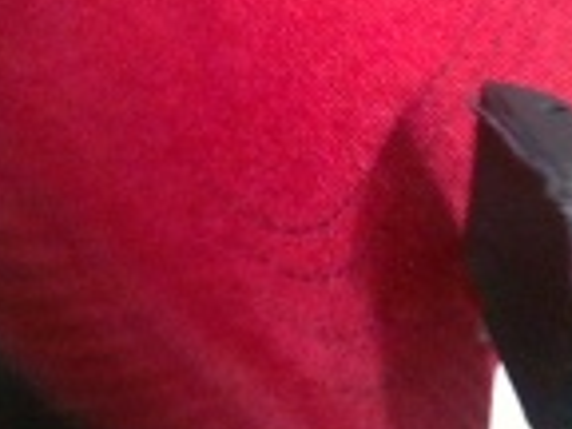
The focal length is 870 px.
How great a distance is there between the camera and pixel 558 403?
0.256ft

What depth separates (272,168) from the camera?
10.1 cm

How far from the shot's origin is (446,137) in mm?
119

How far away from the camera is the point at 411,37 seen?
125mm

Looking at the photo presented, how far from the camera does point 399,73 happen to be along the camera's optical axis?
0.12m

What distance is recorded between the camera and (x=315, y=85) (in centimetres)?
11.1

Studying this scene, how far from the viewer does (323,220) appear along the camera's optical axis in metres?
0.10

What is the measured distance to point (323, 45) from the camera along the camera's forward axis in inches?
4.52

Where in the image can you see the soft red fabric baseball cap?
(224, 109)

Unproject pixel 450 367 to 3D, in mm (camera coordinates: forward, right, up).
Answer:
(103, 19, -18)

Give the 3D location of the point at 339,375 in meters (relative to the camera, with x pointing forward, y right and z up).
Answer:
(0.096, 0.006, -0.017)
